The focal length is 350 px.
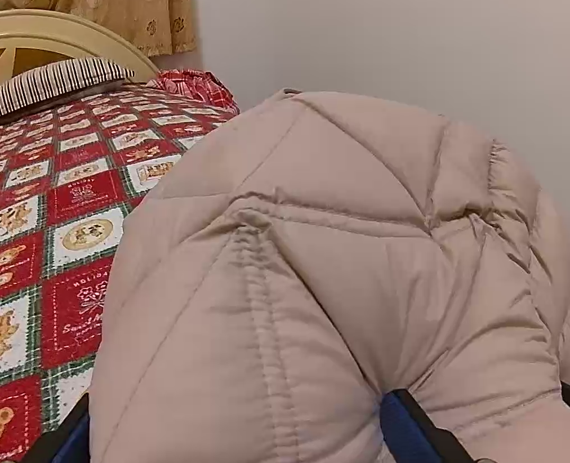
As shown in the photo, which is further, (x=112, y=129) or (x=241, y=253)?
(x=112, y=129)

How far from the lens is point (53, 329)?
18.9 centimetres

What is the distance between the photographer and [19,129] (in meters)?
0.75

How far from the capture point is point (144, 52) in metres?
1.34

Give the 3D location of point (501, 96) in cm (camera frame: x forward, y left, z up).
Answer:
(80.2, -62.3, 41.5)

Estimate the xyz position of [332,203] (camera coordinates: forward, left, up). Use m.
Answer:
(0.137, -0.019, 0.011)

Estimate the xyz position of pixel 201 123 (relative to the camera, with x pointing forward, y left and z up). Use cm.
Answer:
(63.0, 15.1, 21.1)

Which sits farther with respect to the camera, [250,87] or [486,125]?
[250,87]

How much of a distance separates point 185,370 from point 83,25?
1616mm

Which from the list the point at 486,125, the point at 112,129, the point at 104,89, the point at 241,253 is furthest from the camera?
the point at 104,89

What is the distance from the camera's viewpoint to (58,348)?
0.581ft

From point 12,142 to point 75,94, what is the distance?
1.452ft

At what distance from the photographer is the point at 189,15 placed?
1.36 m

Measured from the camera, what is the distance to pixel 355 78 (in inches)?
50.45

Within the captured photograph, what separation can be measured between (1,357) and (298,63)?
1.66 meters

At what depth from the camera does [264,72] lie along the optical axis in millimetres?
1741

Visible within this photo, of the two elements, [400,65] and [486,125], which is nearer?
[486,125]

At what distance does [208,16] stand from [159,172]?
1.46m

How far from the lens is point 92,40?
1.17 m

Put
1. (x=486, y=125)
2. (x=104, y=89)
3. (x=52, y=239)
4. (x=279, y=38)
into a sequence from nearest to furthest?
1. (x=52, y=239)
2. (x=486, y=125)
3. (x=104, y=89)
4. (x=279, y=38)

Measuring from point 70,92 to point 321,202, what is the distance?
47.38 inches

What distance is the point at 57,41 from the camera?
1.08 metres

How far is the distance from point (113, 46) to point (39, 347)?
150.2 centimetres
